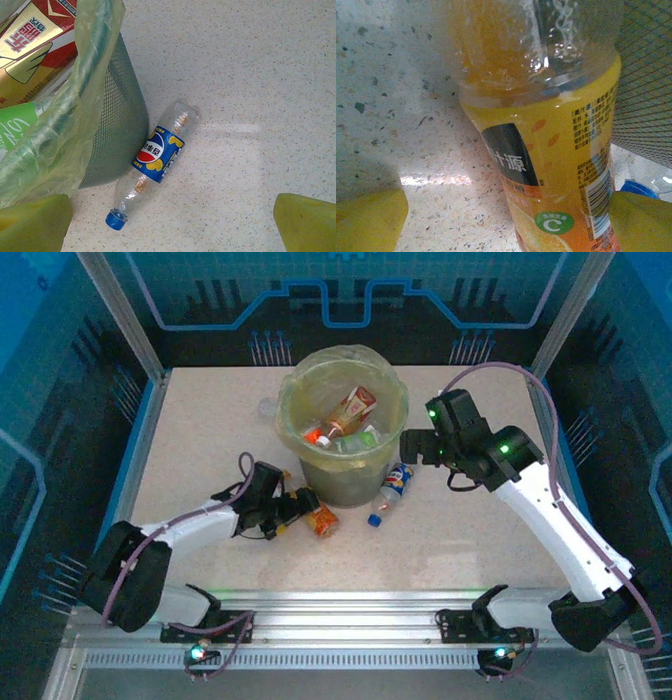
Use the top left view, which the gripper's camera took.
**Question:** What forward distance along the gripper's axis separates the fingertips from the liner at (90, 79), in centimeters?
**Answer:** 4.4 centimeters

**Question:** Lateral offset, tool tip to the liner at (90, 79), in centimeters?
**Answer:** 4.5 centimeters to the left

